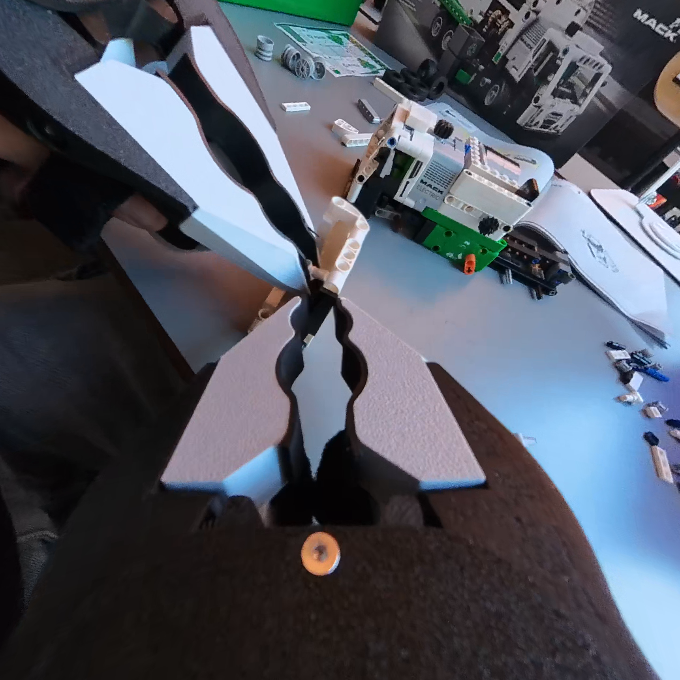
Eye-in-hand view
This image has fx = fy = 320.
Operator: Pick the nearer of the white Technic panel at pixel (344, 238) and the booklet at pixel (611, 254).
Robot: The white Technic panel
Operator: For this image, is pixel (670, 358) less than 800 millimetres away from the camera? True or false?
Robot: True
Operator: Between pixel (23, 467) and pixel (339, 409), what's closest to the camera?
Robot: Pixel (339, 409)
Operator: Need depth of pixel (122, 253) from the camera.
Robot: 162 millimetres
